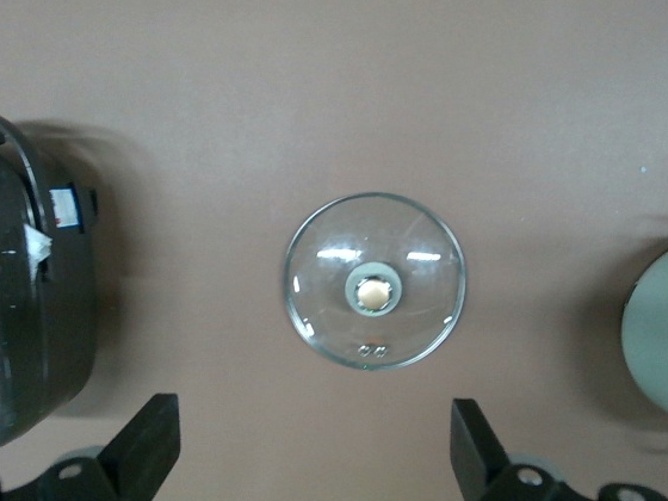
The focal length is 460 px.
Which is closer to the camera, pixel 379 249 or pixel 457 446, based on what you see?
pixel 457 446

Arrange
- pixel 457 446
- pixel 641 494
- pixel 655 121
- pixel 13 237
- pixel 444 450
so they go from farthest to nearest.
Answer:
pixel 444 450
pixel 655 121
pixel 13 237
pixel 457 446
pixel 641 494

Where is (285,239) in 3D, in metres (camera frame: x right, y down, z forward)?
(-0.064, -0.015, 0.619)

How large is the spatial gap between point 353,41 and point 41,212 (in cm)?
41.2

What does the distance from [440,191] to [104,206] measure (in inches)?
17.83

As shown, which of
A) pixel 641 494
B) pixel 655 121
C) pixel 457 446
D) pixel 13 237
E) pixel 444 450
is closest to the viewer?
pixel 641 494

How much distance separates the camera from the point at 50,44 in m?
0.611

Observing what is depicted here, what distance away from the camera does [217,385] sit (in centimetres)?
65.3

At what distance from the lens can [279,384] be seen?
0.646 m

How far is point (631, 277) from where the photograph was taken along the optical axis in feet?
1.922

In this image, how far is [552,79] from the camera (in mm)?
564

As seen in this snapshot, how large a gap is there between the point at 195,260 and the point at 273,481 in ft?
1.100

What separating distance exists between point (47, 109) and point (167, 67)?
0.176 m

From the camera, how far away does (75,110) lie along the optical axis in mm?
620

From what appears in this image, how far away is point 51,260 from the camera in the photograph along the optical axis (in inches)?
19.72

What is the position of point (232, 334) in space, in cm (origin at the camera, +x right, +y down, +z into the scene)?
(-14.1, 11.6, 64.2)

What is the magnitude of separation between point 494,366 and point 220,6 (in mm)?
591

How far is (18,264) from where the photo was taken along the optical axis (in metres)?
0.477

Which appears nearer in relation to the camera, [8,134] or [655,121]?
[8,134]

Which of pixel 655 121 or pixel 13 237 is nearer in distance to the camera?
pixel 13 237

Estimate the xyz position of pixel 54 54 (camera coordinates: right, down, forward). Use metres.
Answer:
(-0.369, -0.259, 0.612)

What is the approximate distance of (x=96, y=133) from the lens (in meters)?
0.622

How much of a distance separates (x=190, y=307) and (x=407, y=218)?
1.049ft
